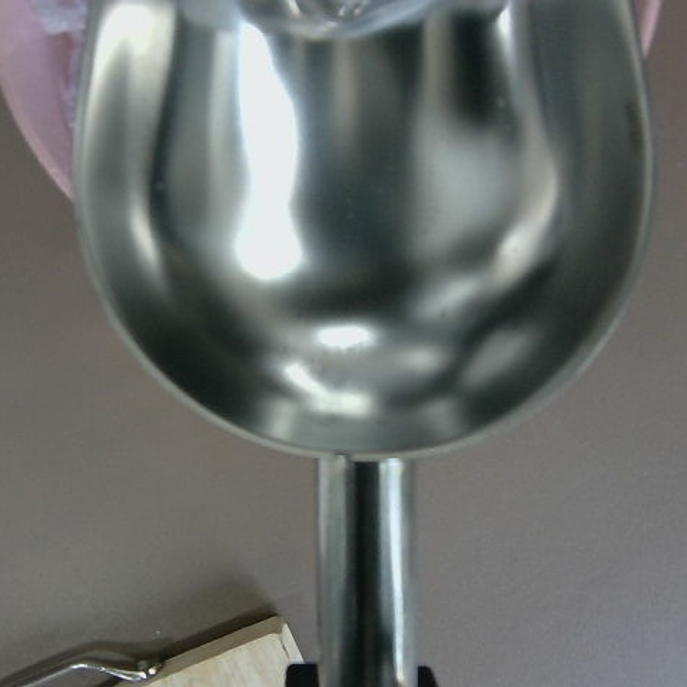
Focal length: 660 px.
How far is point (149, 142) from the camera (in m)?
0.130
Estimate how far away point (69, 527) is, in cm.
30.8
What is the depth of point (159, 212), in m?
0.130
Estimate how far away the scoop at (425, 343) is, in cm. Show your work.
Physical span ≈ 8.9 cm
Edge pixels: (132, 343), (600, 343)
Apparent span = 600 − 132 = 468 px
Distance = focal length × physical span ÷ apparent span = 660 × 8.9 ÷ 468 = 12.6 cm
